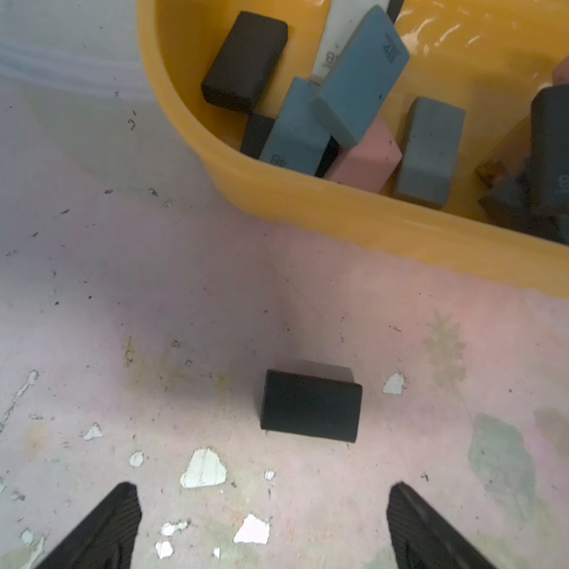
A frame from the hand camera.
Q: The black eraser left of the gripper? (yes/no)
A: no
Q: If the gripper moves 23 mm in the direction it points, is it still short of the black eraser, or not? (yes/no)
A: yes
